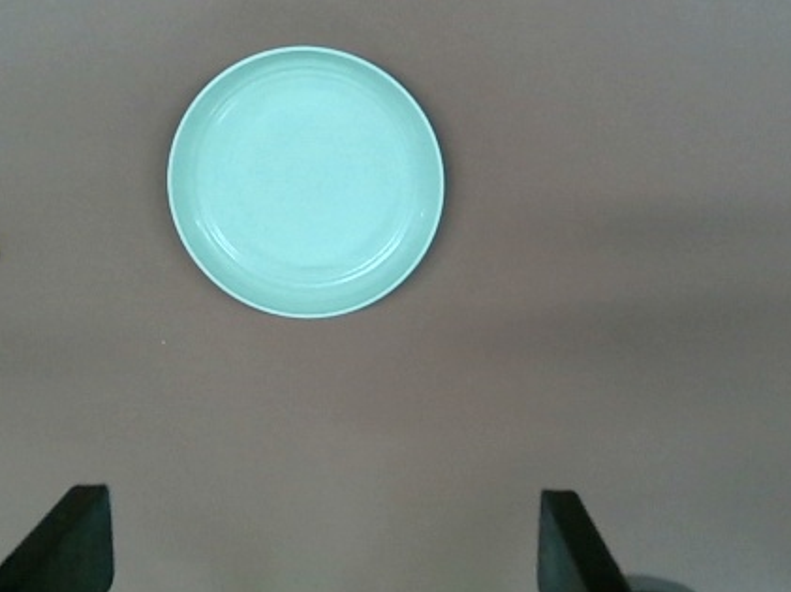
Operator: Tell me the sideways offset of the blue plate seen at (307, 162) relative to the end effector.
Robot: Close to 40 mm left.
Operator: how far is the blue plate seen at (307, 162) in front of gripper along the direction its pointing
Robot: I'd say 386 mm.
